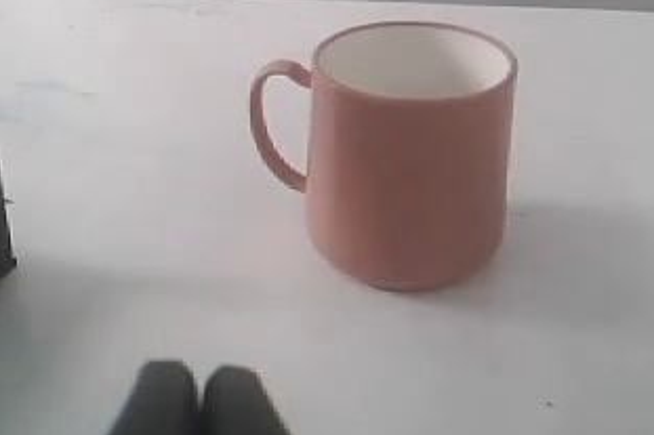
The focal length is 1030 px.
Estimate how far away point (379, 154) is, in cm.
40.3
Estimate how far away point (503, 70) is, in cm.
41.8
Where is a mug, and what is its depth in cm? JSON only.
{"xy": [402, 183], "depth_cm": 40.6}
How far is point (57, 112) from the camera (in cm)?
60.1
